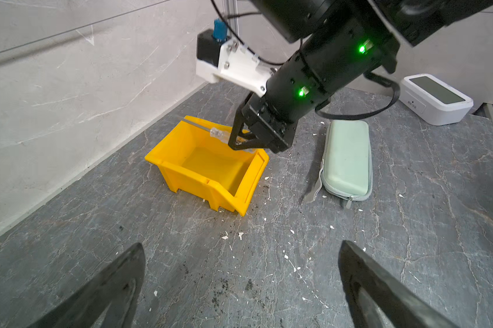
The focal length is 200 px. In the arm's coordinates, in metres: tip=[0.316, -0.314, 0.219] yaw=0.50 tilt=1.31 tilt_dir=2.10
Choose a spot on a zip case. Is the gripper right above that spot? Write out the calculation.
Zip case: pixel (345, 158)
Spot straight below the gripper: below the picture
Offset right in the picture: about 0.177 m
Offset up in the picture: about 0.219 m
Picture right, in the arm's axes = (cos(yaw), sin(yaw)) = (cos(0.50), sin(0.50)) = (0.878, 0.479)
Picture up, in the arm's axes = (-sin(yaw), cos(yaw)) = (-0.479, 0.878)
Move = offset right * picture right + offset up * picture up = 0.177 * (0.878, 0.479) + 0.219 * (-0.479, 0.878) = (0.051, 0.277) m
New position = tip + move = (0.316, -0.314) + (0.051, 0.277) = (0.367, -0.037) m
Length of the move = sqrt(0.051^2 + 0.277^2) = 0.282 m
Lined up (within 0.02 m)? 0.282 >= 0.02, so no
